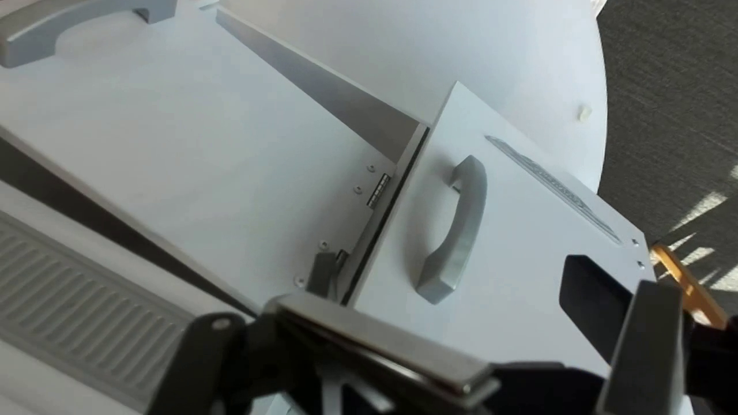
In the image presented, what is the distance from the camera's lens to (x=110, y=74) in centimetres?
24.3

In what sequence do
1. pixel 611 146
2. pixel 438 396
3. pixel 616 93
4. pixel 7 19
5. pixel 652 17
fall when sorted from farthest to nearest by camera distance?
pixel 611 146
pixel 616 93
pixel 652 17
pixel 7 19
pixel 438 396

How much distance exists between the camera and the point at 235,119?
27.9 centimetres

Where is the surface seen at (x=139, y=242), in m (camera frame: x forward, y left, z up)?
(0.216, 0.118, -0.017)

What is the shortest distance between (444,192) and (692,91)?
1103mm

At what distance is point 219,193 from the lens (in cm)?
24.0

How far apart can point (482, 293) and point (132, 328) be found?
0.594ft

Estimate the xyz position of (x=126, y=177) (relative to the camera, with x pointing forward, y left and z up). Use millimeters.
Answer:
(214, 124, 17)

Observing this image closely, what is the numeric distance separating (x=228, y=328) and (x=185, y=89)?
21.4 cm

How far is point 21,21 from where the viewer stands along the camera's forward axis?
0.21 m

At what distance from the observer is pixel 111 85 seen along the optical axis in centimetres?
24.0

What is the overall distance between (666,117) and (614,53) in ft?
0.73

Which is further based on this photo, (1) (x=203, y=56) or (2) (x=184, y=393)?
(1) (x=203, y=56)

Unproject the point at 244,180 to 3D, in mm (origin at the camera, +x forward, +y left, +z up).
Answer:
(255, 76, 18)

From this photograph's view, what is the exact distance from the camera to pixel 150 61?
0.26 meters

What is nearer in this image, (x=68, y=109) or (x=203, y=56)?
(x=68, y=109)

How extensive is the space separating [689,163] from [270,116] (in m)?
1.26

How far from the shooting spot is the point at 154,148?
0.23 m

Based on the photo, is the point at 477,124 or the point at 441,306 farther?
the point at 477,124

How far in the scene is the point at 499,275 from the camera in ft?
0.86

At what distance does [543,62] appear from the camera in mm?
432

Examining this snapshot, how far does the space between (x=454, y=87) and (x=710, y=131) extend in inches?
41.91

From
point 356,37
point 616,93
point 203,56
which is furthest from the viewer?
point 616,93
